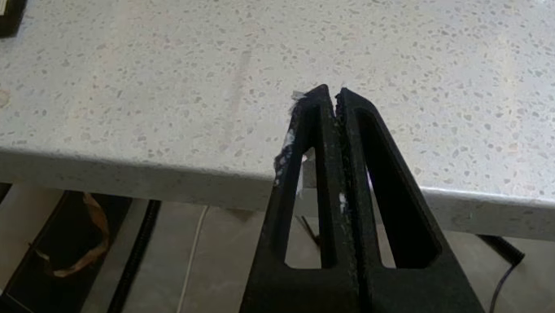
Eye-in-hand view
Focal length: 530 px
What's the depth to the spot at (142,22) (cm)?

31.5 centimeters.

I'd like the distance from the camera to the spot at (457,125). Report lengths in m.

0.266 meters.

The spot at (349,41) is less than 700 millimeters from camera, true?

Yes.

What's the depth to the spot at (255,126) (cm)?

26.9 centimeters.

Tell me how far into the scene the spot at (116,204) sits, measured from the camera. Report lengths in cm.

112.6 centimeters.

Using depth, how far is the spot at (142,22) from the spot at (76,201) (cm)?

74.3 centimeters.

